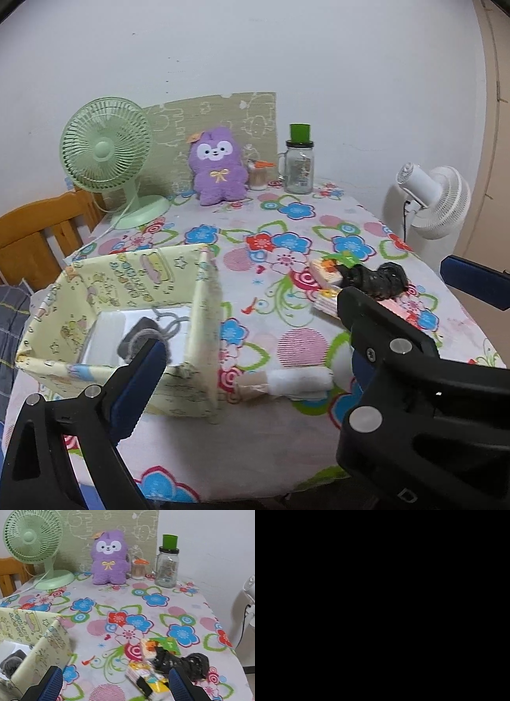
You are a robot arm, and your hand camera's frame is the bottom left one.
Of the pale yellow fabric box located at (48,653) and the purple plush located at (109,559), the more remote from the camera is the purple plush.
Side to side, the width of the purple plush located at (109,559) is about 12.9 cm.
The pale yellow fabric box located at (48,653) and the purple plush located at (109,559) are 43.8 cm apart.
